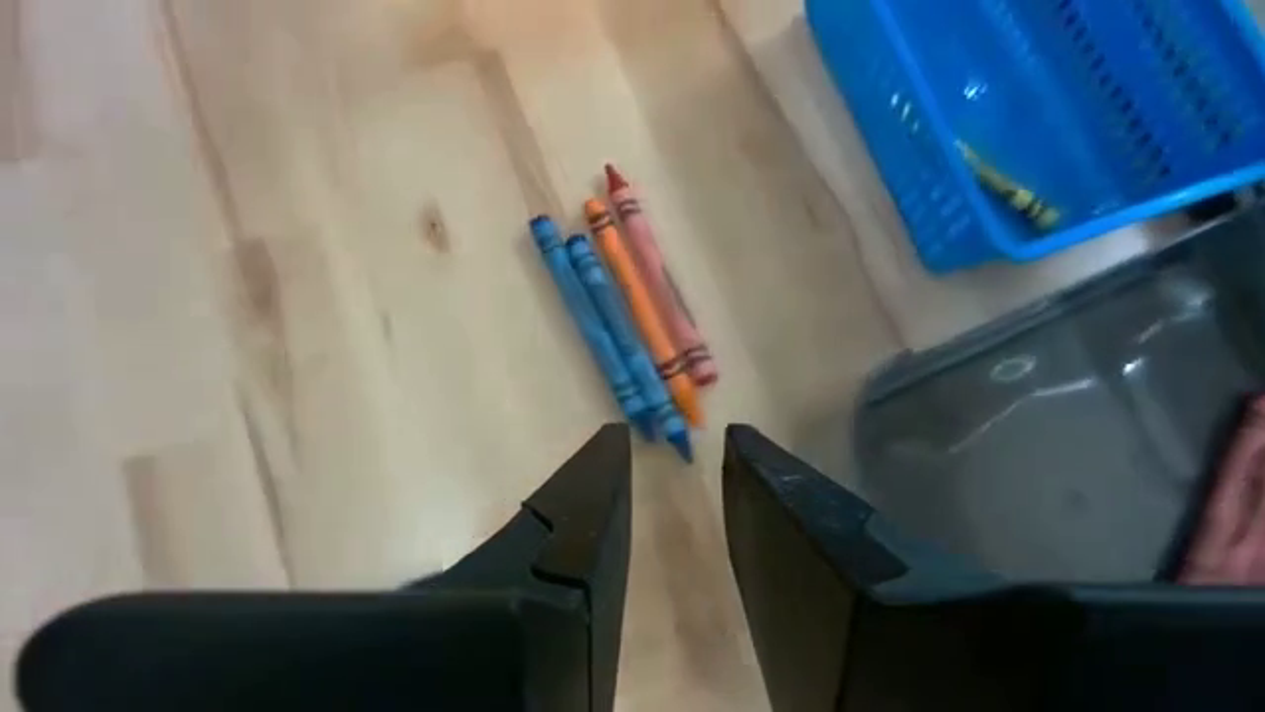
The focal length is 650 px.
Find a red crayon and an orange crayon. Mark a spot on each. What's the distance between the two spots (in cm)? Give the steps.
Red crayon: pixel (669, 305), depth: about 22.9 cm
Orange crayon: pixel (669, 362), depth: about 22.5 cm
Offset in the image plane: about 2.0 cm
Depth offset = 22.9 - 22.5 = 0.4 cm
Straight-line distance = sqrt(offset in the image plane^2 + depth offset^2) = sqrt(2.0^2 + 0.4^2) = 2.0 cm
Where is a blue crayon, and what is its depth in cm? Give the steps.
Location: (595, 277)
Opposite edges: (573, 236), (691, 460)
Size in the image = sqrt((691 - 573)^2 + (460 - 236)^2) = 253 px
True size: about 9.0 cm
Depth = focal length * true size / size in the image = 650 * 9.0 / 253 = 23.1 cm
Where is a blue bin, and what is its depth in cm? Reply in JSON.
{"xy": [1099, 91], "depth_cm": 24.7}
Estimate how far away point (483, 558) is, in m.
0.063
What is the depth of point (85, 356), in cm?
22.7
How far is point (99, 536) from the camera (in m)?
0.213
